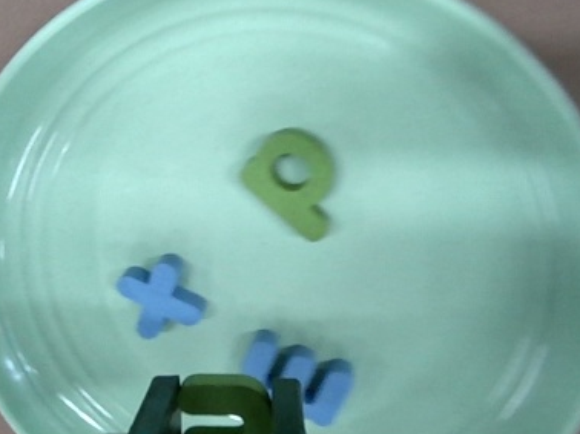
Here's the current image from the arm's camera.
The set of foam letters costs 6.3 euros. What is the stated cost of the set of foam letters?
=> 6.3 euros
How far would I have to move to get from the spot at 184,424 to the spot at 6,275 in a straight line, in centimeters?
=> 7.9 centimeters.
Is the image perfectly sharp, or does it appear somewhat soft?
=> Somewhat soft and slightly blurry
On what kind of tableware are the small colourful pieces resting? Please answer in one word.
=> Plate
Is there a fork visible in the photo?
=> No, there is no fork.
distance camera the green plate near 502,141
(Unit: centimeters)
=> 17.2 centimeters.
From the camera, how far is the spot at 235,5, in centimeters?
=> 16.4 centimeters.
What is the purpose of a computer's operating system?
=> It manages the computer's hardware and provides services for running programs.
The spot at 235,5 and the green plate near 502,141: distance, in centimeters?
=> 8.5 centimeters.
